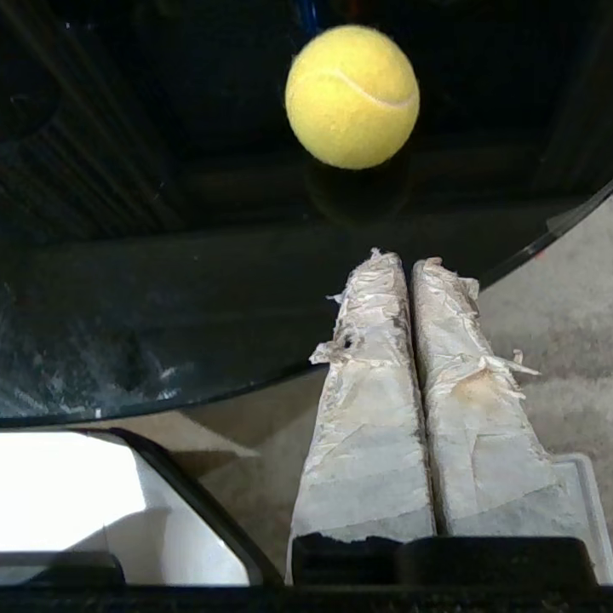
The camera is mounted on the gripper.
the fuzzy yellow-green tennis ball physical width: 64 mm
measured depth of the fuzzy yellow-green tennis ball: 241 mm
